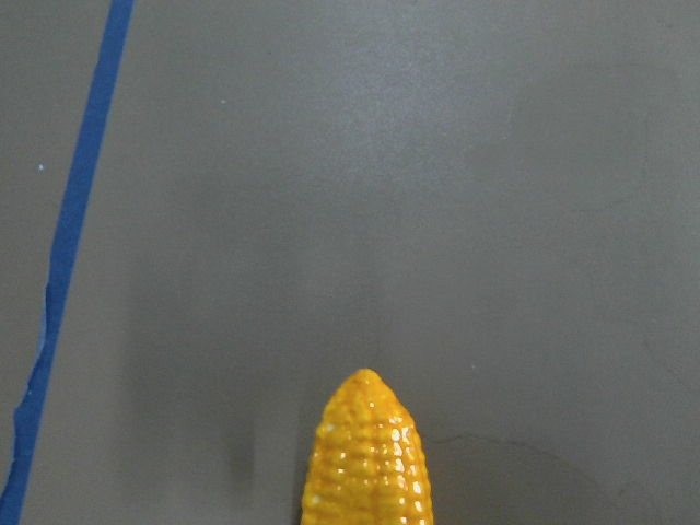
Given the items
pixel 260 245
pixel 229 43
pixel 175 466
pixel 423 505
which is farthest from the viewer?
pixel 229 43

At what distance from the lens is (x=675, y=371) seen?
0.196 meters

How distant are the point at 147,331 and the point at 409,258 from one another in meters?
0.103

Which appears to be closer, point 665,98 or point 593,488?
point 593,488

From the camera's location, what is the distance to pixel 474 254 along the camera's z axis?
7.95 inches

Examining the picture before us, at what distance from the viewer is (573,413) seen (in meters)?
0.189

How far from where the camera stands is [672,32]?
23.4 cm

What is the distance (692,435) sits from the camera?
0.190m

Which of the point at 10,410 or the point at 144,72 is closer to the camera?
the point at 10,410

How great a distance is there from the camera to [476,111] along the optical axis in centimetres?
21.7

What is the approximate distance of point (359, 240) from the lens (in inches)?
7.89

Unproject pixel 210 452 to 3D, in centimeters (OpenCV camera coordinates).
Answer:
(-4.9, 6.8, 17.8)

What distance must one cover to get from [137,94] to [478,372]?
178 millimetres

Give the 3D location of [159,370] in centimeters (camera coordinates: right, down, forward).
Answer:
(-7.0, 4.0, 18.4)

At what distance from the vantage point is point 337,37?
0.728 feet

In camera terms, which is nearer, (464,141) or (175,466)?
(175,466)

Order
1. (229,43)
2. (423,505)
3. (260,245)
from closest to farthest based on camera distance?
(423,505) → (260,245) → (229,43)

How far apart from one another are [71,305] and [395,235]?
0.126 meters

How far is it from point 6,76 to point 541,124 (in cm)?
22.7

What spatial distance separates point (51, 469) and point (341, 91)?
7.12 inches

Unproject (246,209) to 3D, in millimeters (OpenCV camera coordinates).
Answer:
(-41, -20, 200)

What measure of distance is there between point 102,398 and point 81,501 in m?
0.034

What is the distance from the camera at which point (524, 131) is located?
0.216 meters
